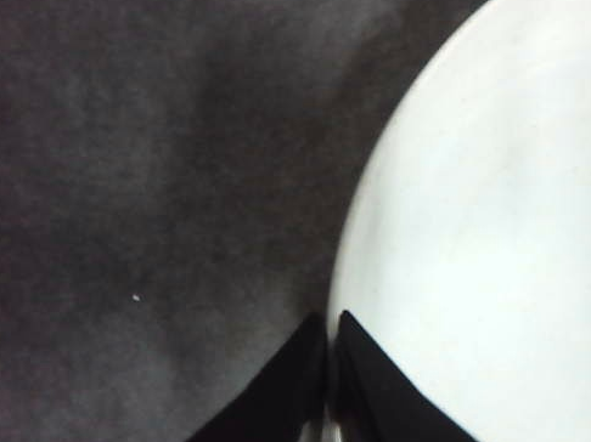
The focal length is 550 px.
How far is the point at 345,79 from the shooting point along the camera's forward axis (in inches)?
5.69

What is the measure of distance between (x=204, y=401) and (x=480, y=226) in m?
0.09

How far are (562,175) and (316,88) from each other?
0.08m

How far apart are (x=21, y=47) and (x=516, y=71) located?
0.12 metres

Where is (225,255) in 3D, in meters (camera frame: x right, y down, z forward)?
(-0.018, 0.009, 0.141)

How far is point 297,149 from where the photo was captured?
0.470 feet

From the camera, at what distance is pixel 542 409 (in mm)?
158

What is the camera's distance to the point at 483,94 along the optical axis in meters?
0.14

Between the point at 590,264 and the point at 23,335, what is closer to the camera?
the point at 23,335

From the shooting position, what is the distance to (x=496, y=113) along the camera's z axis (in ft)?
0.48

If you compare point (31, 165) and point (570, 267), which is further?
point (570, 267)

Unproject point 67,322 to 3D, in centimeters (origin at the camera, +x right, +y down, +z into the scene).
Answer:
(-5.3, 2.3, 13.4)

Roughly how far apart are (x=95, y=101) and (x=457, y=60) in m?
0.09

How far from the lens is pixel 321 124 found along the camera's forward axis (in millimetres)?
144

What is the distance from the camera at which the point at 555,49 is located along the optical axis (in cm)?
14.6

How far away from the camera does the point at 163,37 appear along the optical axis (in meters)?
0.13

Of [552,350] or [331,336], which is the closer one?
[331,336]
